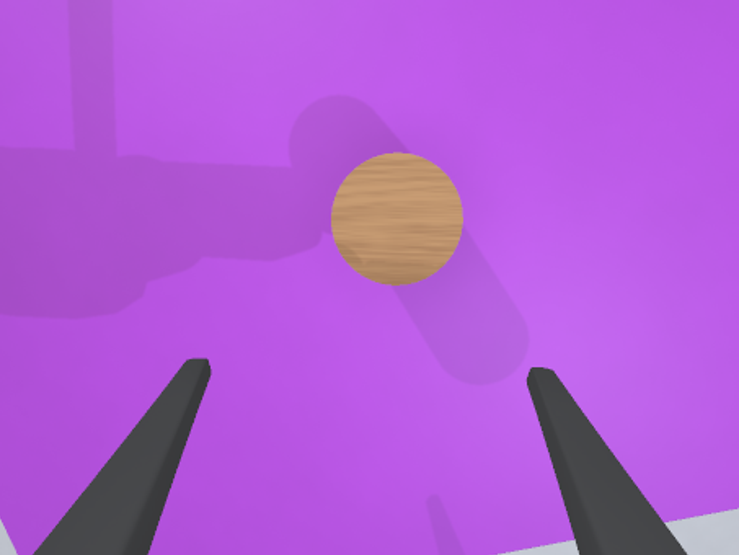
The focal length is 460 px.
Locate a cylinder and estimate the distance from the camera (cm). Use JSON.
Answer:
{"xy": [397, 219], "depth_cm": 16.5}

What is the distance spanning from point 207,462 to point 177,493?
0.031 metres

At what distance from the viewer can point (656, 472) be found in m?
0.248

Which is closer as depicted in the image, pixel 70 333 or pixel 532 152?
pixel 532 152

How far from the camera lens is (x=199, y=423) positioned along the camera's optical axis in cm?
26.7

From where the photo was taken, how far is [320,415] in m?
0.259

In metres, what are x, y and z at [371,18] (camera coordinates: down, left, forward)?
(-0.123, -0.001, 0.223)

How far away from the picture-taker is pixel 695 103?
21.7cm

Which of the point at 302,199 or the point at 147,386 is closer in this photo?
the point at 302,199

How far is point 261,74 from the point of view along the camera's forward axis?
0.231 m

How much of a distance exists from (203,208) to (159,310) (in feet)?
0.211

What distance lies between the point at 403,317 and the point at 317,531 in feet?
0.464

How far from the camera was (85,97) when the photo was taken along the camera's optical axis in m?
0.240

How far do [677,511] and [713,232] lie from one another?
0.488 ft

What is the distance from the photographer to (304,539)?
27.4 cm

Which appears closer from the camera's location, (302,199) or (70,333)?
(302,199)

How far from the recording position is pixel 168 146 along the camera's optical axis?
24.1 centimetres

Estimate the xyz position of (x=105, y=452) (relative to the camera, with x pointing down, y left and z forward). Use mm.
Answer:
(107, 161, 276)
